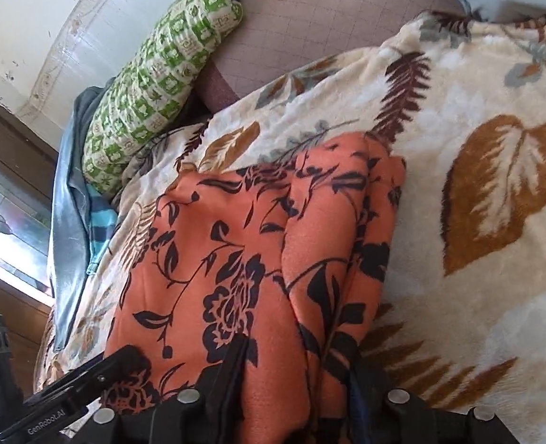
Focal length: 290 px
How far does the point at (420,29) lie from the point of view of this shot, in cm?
From the viewpoint of this photo, the point at (420,29) is 28.1cm away.
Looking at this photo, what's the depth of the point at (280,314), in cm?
Measured from the camera, the point at (280,314) is 9.2cm away.
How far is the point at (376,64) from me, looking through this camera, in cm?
The point at (376,64) sits 31.7cm from the camera.
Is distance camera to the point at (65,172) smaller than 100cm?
yes
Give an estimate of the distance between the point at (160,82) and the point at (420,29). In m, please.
The Euclidean distance from the point at (160,82) to the point at (420,29) measures 0.429m.
